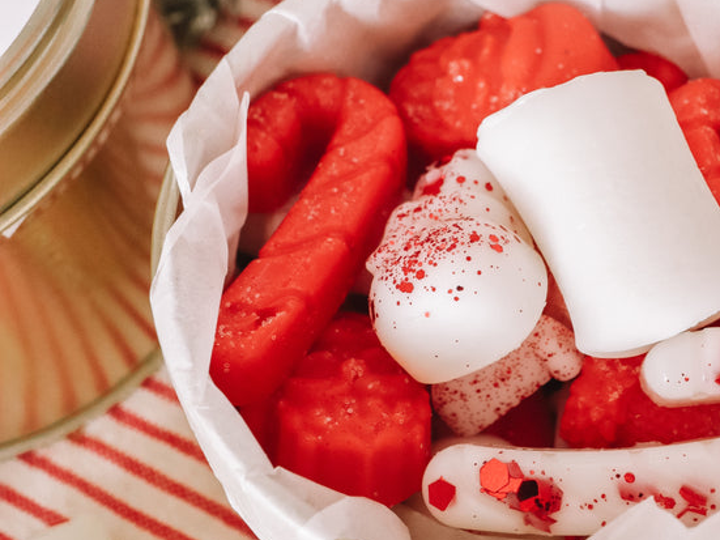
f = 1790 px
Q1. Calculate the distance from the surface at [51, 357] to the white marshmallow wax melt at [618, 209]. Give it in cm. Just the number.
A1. 7.3

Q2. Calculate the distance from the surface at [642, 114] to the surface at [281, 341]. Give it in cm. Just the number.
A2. 4.5

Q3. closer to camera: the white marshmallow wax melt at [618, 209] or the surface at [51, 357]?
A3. white marshmallow wax melt at [618, 209]

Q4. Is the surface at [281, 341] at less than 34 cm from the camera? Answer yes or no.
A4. yes

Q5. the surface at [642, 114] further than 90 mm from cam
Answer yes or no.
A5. yes

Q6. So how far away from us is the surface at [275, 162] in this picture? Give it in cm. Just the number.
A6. 20.0

